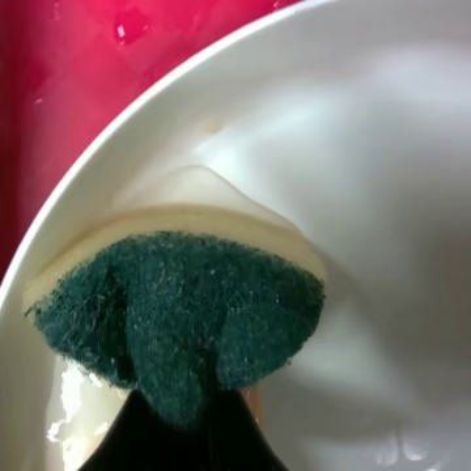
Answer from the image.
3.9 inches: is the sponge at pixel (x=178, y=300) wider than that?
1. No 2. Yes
1.
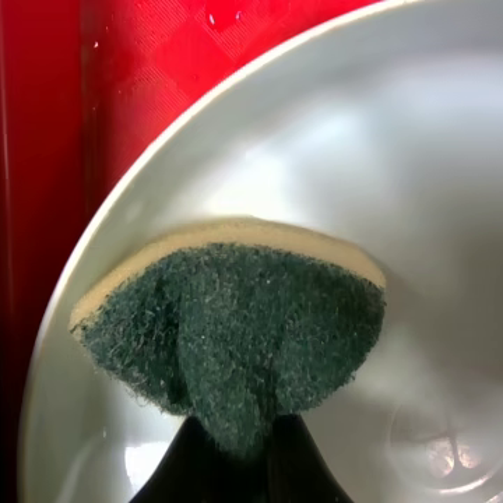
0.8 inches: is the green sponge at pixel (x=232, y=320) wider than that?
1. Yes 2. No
1.
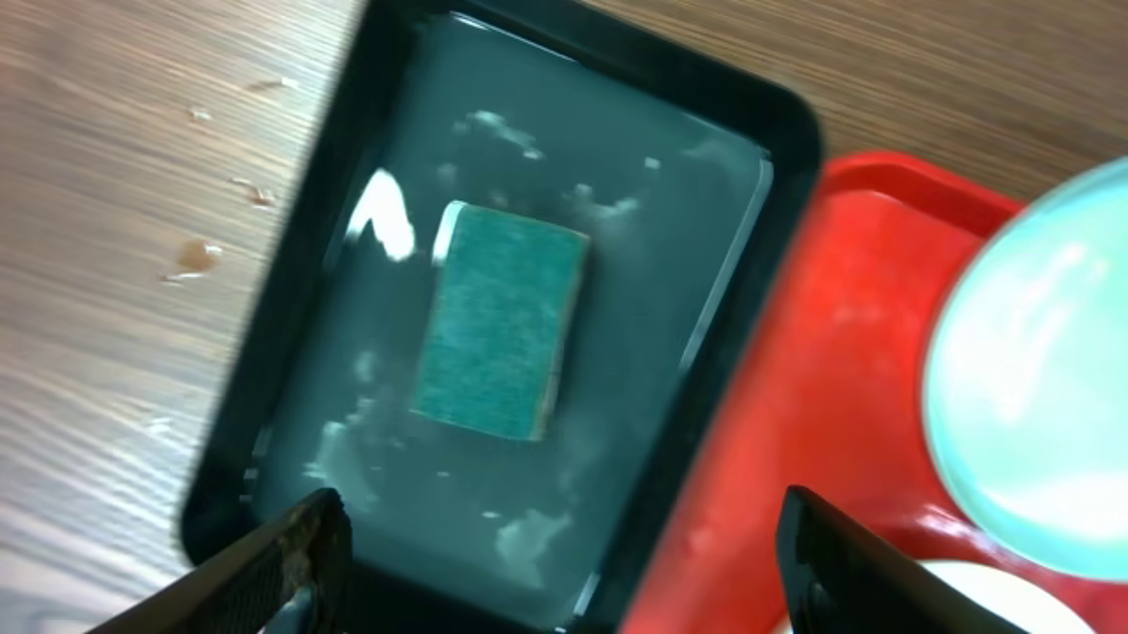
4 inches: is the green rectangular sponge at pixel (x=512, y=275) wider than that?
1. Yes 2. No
2.
